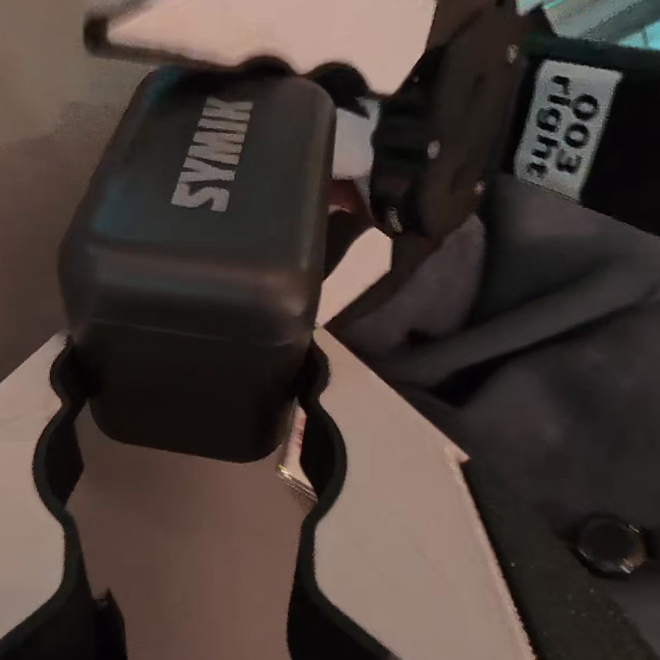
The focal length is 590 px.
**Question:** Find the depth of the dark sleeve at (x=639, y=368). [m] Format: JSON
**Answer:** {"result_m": 0.33}

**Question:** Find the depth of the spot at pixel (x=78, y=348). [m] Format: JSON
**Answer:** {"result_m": 0.11}

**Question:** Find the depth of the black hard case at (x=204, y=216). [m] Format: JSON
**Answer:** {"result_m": 0.10}

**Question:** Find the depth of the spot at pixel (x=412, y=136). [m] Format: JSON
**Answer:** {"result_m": 0.21}

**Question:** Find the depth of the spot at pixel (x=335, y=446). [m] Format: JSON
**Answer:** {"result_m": 0.10}

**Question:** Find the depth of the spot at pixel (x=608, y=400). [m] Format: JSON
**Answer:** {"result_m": 0.33}

